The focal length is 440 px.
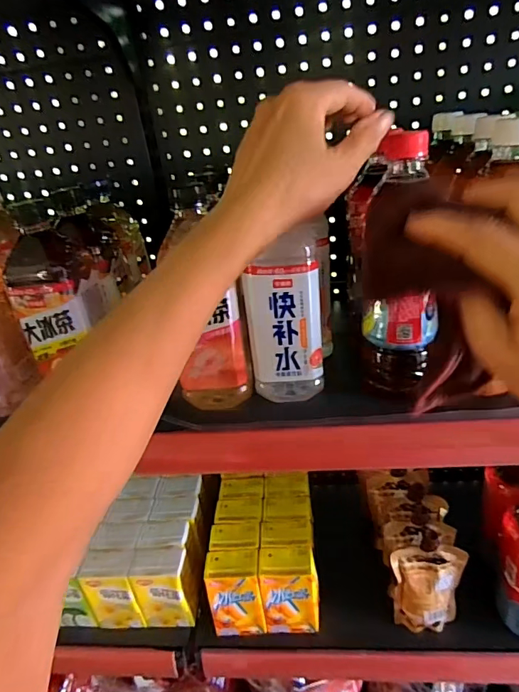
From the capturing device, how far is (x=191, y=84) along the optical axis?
20.69 inches

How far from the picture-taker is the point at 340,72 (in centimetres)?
35.9

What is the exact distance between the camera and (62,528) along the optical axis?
0.707 feet

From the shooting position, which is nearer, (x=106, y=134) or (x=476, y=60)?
(x=476, y=60)

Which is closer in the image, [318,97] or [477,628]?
[318,97]

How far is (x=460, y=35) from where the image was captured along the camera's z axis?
1.601ft

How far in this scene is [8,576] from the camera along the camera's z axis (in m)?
0.199

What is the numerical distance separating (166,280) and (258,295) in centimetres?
14.2

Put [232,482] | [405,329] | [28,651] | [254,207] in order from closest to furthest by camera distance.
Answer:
[28,651] < [254,207] < [405,329] < [232,482]

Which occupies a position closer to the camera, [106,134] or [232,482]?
[106,134]

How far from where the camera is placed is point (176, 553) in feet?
1.870

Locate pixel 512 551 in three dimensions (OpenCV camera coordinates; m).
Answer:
(0.286, 0.233, 0.503)

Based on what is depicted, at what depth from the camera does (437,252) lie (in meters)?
0.241

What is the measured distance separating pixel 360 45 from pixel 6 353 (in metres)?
0.419

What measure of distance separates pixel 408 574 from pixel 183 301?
0.460 m

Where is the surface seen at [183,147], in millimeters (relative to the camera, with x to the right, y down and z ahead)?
(-95, -248, 555)

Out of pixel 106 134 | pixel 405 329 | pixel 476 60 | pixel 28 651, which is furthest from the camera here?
pixel 106 134

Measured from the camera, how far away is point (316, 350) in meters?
0.396

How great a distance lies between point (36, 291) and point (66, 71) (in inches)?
12.72

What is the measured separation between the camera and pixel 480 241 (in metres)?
0.225

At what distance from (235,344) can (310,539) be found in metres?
0.318

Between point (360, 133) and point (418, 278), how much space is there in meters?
0.108

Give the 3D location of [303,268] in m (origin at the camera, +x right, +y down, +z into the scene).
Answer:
(0.035, -0.063, 0.360)
